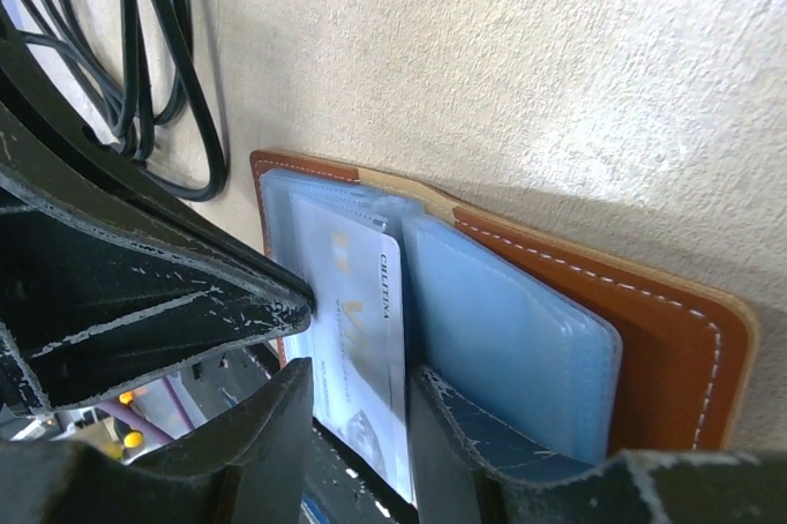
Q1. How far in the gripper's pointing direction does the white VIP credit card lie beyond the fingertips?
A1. 0.9 cm.

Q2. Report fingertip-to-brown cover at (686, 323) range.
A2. 8.8 cm.

